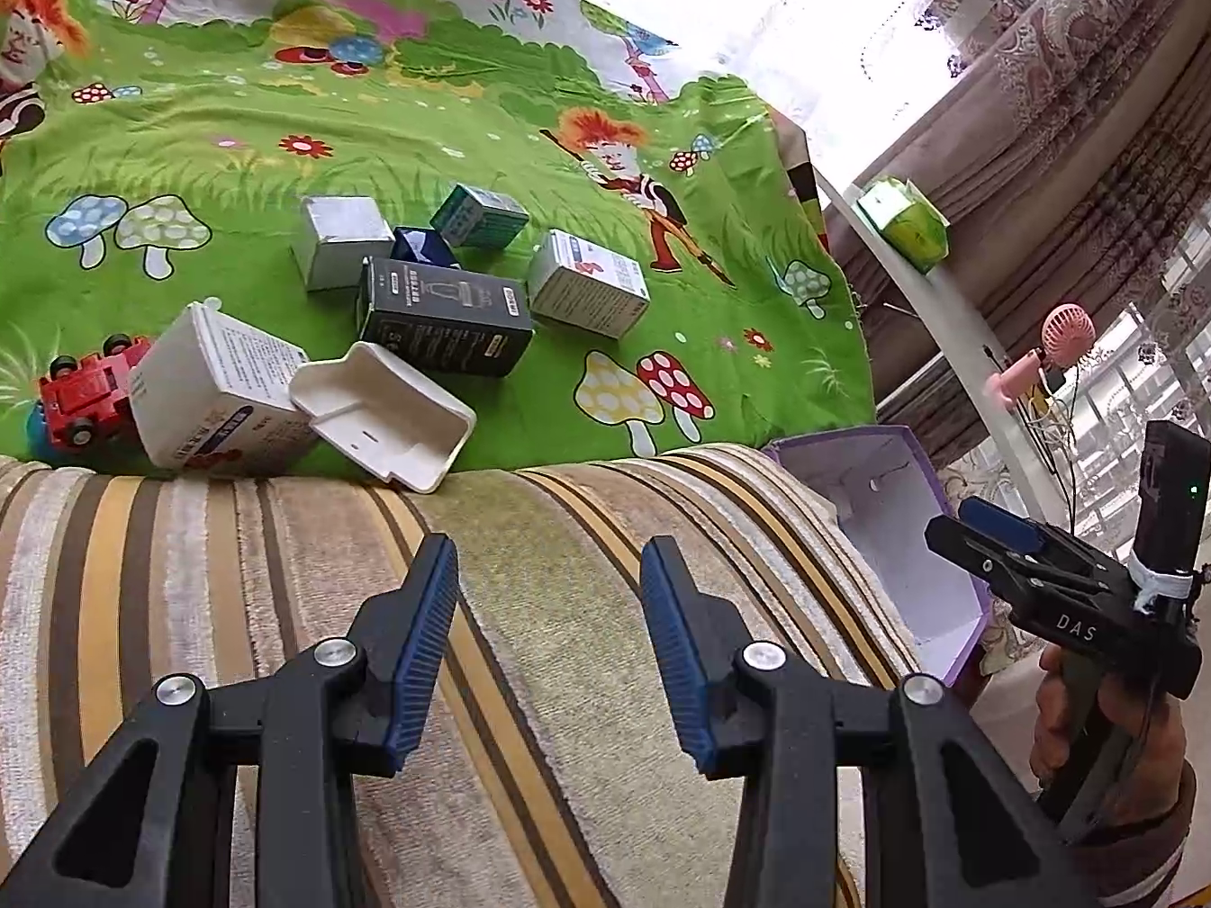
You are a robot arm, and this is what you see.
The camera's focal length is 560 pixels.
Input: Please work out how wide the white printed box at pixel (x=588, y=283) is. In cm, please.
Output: ~5.4 cm
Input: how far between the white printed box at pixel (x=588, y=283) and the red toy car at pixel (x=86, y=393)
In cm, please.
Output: ~27.0 cm
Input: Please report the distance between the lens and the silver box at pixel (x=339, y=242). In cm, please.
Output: ~25.7 cm
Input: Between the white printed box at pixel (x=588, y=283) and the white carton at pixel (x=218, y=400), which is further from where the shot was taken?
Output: the white printed box
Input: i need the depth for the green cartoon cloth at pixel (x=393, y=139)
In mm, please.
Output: ~399 mm
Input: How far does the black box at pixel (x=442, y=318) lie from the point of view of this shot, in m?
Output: ~0.250 m
